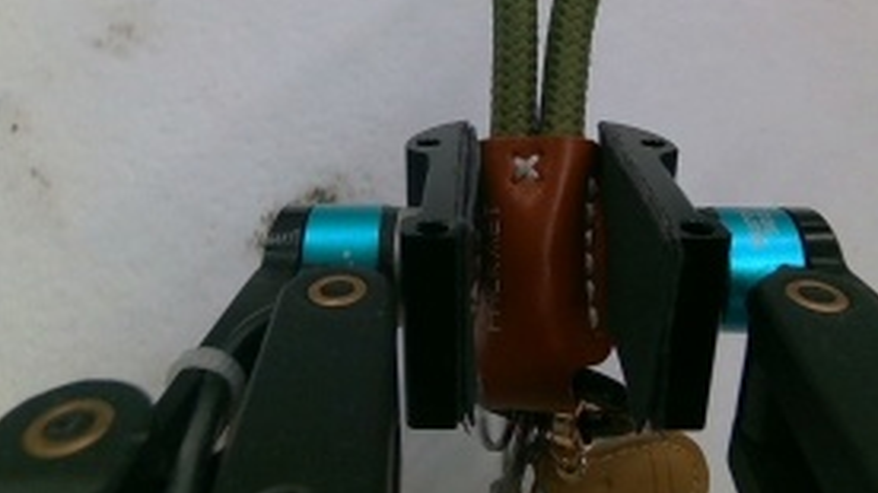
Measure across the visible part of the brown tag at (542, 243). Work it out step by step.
Physical span ≈ 3.8 cm
Opposite edges: (542, 138), (542, 408)
Span in pixels = 408 - 138 = 270 px
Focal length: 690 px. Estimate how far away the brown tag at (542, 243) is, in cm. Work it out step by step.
Distance from the camera = focal length * physical span / span in pixels = 690 * 3.8 / 270 = 9.7 cm
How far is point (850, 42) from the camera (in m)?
0.195
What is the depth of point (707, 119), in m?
0.182
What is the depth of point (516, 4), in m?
0.104
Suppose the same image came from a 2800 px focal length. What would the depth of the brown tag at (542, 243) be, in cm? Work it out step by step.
Distance from the camera = focal length * physical span / span in pixels = 2800 * 3.8 / 270 = 39.4 cm
